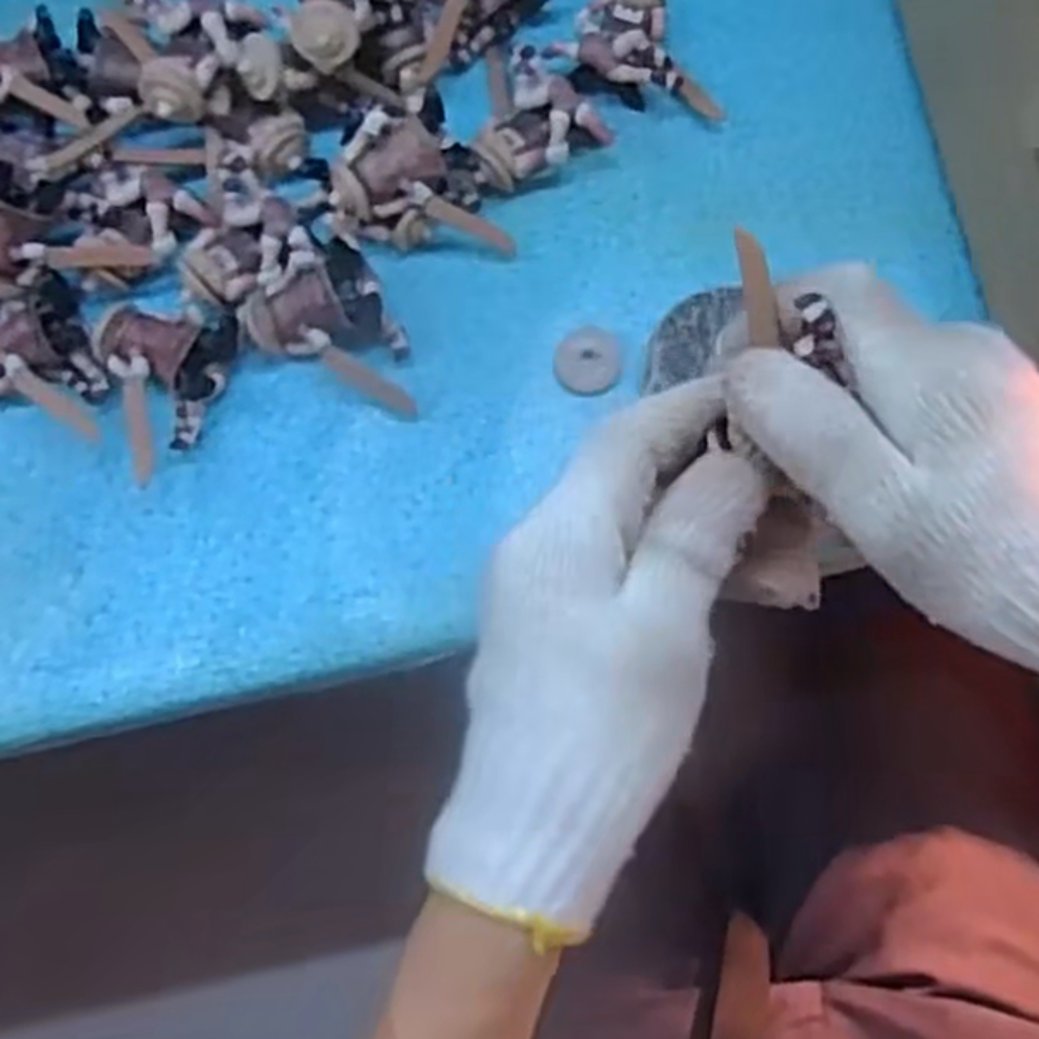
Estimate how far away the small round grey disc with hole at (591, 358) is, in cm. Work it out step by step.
Edges: (587, 327), (587, 398)
Actual size ≈ 3.1 cm
Apparent size = 398 − 327 = 71 px
Focal length ≈ 1130 px
Depth = focal length × actual size / apparent size = 1130 × 3.1 / 71 = 49.3 cm
